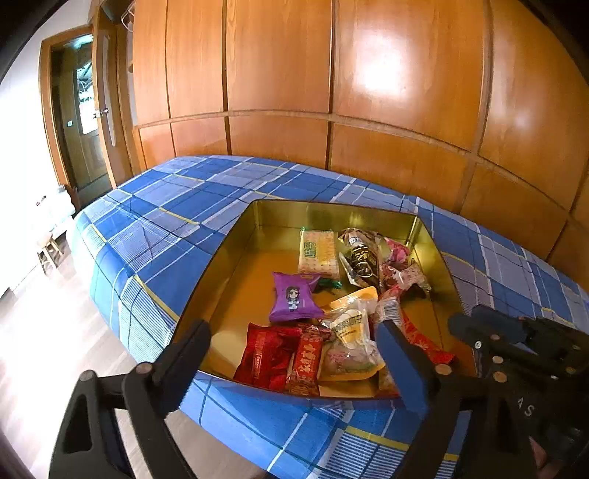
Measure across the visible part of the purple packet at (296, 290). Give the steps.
Physical size ≈ 4.8 cm
Opposite edges: (296, 274), (296, 319)
Apparent size = 319 − 274 = 45 px
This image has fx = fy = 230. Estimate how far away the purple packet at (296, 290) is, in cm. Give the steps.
Distance from the camera = focal length × physical size / apparent size = 230 × 4.8 / 45 = 24.5 cm
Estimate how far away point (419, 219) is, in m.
0.312
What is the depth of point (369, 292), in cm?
21.0
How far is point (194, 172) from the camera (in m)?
0.614
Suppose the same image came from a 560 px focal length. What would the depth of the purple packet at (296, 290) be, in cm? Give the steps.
Distance from the camera = focal length × physical size / apparent size = 560 × 4.8 / 45 = 59.7 cm
